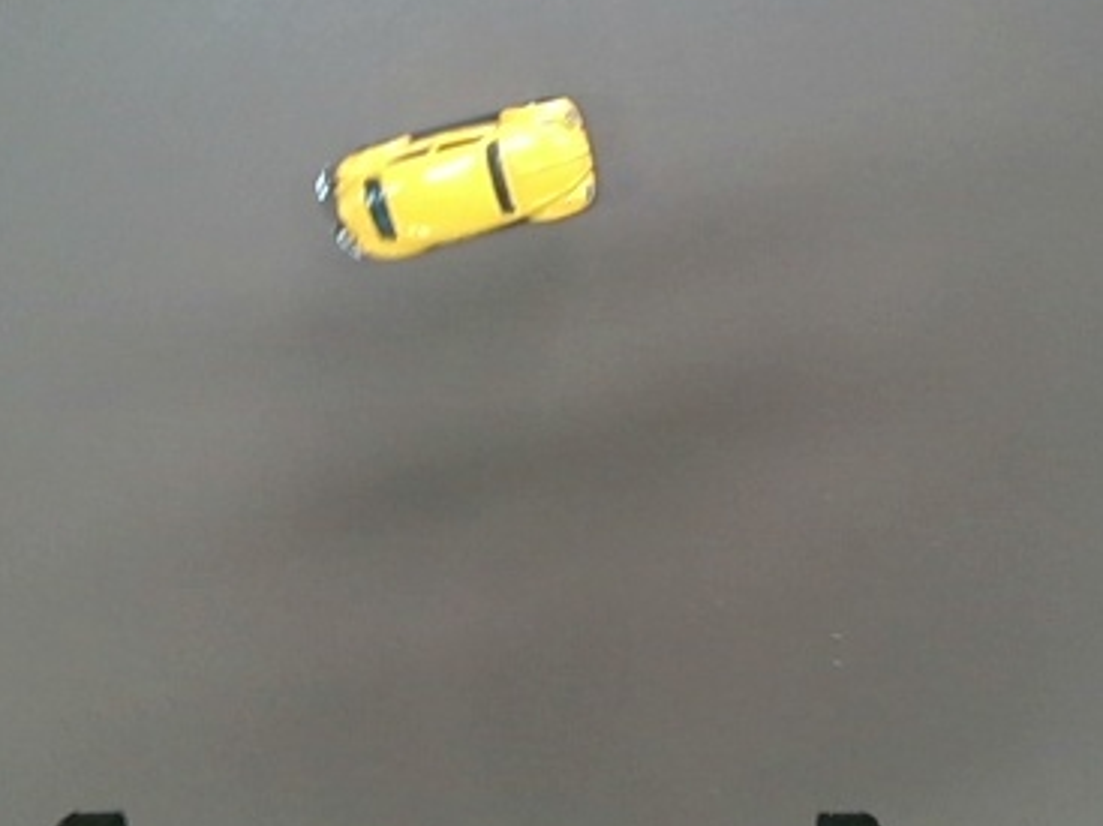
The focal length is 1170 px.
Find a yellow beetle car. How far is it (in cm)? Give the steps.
Pixel: (425, 190)
Edges: (333, 213), (590, 150)
Apparent size = √((590 - 333)² + (213 - 150)²) = 265 px
Physical size ≈ 11.0 cm
Distance = focal length × physical size / apparent size = 1170 × 11.0 / 265 = 48.6 cm
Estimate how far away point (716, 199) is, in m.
0.50
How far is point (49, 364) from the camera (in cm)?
51.5
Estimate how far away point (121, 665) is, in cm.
56.2
